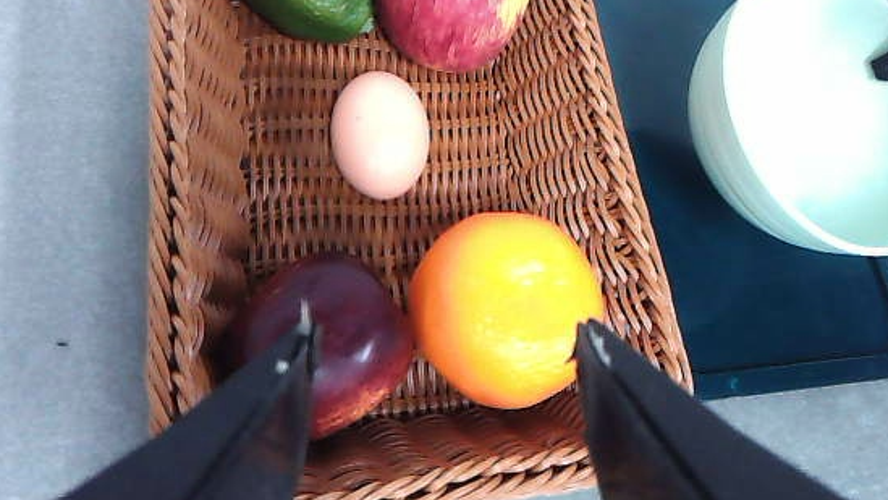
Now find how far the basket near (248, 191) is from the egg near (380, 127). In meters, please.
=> 0.07
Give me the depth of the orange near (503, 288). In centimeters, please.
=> 28
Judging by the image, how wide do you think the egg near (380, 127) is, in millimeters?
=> 42
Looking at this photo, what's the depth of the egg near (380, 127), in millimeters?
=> 311
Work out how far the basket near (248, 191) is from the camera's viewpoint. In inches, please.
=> 13
